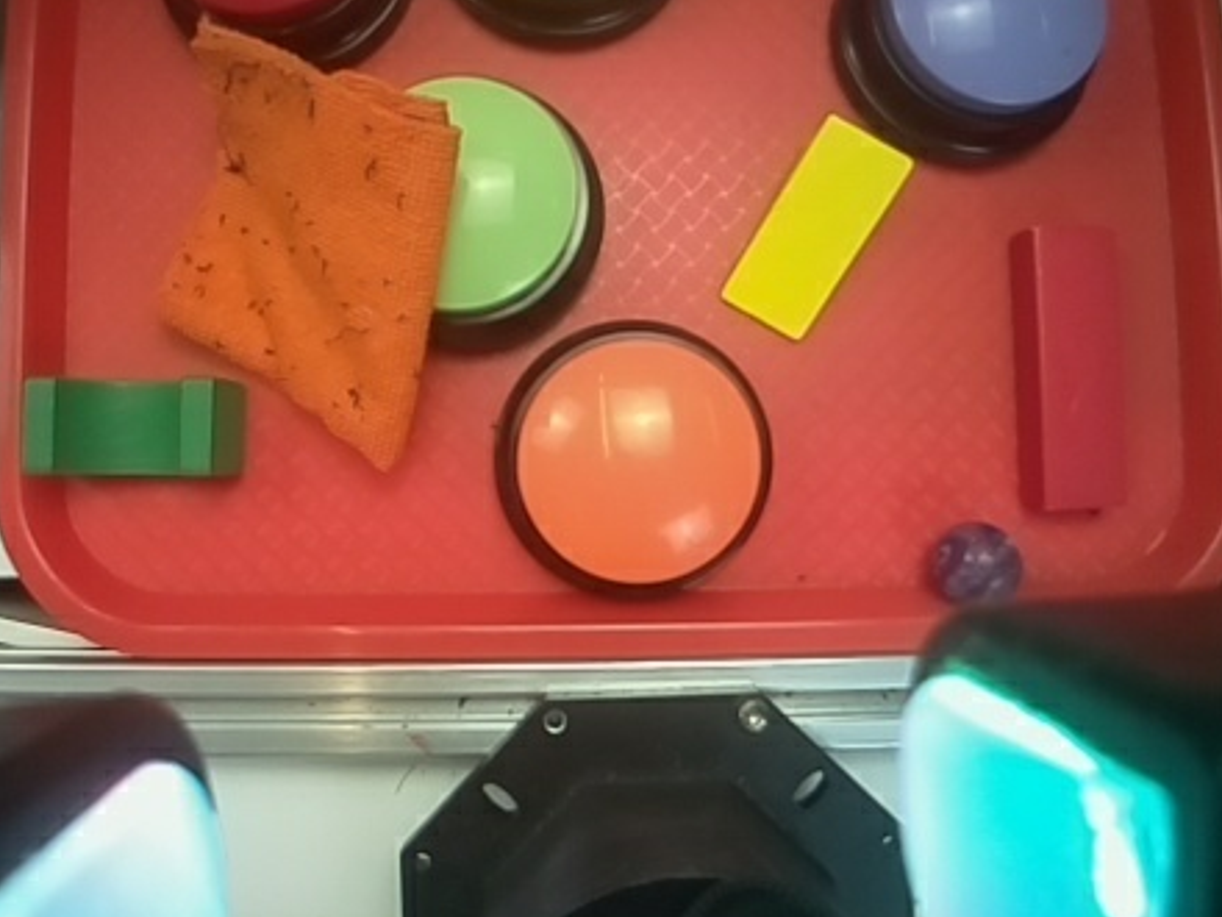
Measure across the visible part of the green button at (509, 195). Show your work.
Physical size ≈ 6.9 cm
Opposite edges: (498, 83), (521, 312)
Apparent size = √((521 - 498)² + (312 - 83)²) = 230 px
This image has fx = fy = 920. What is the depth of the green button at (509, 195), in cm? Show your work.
Depth = focal length · physical size / apparent size = 920 · 6.9 / 230 = 27.6 cm
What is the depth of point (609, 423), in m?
0.265
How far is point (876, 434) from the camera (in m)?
0.298
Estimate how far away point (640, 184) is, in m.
0.302
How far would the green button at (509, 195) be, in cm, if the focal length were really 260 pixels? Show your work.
Depth = focal length · physical size / apparent size = 260 · 6.9 / 230 = 7.8 cm
